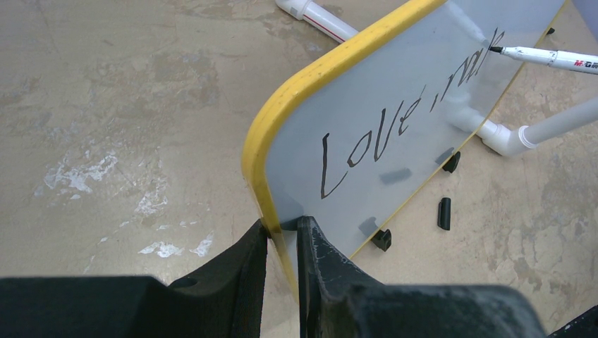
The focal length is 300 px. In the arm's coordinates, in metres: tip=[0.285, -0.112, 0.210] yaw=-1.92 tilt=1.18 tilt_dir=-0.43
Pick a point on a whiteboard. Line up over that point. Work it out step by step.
Whiteboard: at (362, 136)
Where the gripper would land: (287, 221)
Error right in the picture ≈ 0.026 m
Error up in the picture ≈ 0.033 m
Picture right, in the arm's axes = (cos(yaw), sin(yaw)) = (cos(-1.92), sin(-1.92)) = (-0.342, -0.940)
Picture up, in the arm's axes = (-sin(yaw), cos(yaw)) = (0.940, -0.342)
Move = error right × picture right + error up × picture up = 0.026 × (-0.342, -0.940) + 0.033 × (0.940, -0.342) = (0.022, -0.036) m
Target = tip + move = (0.285, -0.112) + (0.022, -0.036) = (0.307, -0.148) m
Distance to move = √(0.022² + (-0.036)²) = 0.042 m
Lined up before the move (within 0.02 m)? 0.042 ≥ 0.02, so no
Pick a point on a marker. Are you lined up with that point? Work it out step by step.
Marker: at (565, 60)
Where the gripper would land: (287, 221)
Error right in the picture ≈ 0.173 m
Error up in the picture ≈ 0.104 m
Picture right, in the arm's axes = (cos(yaw), sin(yaw)) = (cos(-1.92), sin(-1.92)) = (-0.342, -0.940)
Picture up, in the arm's axes = (-sin(yaw), cos(yaw)) = (0.940, -0.342)
Move = error right × picture right + error up × picture up = 0.173 × (-0.342, -0.940) + 0.104 × (0.940, -0.342) = (0.039, -0.198) m
Target = tip + move = (0.285, -0.112) + (0.039, -0.198) = (0.324, -0.310) m
Distance to move = √(0.039² + (-0.198)²) = 0.202 m
Lined up (within 0.02 m)? 0.202 ≥ 0.02, so no
